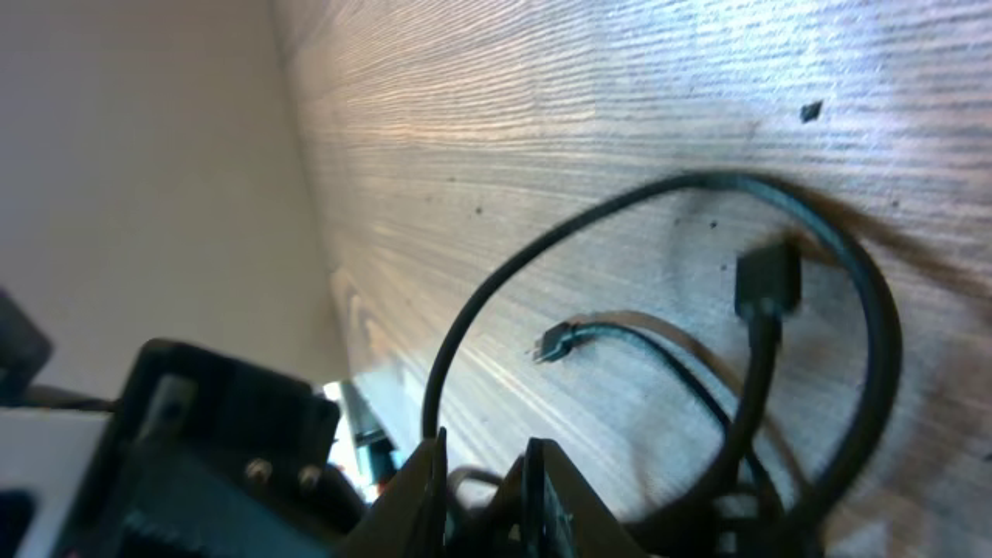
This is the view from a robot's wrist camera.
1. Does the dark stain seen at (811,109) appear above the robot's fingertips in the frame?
yes
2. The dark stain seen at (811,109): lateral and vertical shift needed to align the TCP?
right: 7.8 cm, up: 5.8 cm
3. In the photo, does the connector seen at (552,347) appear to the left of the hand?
no
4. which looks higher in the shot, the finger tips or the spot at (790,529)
the finger tips
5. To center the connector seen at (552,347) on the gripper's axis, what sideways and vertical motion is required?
right: 3.0 cm, down: 6.4 cm
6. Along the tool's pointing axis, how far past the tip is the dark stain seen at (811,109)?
roughly 5.6 cm
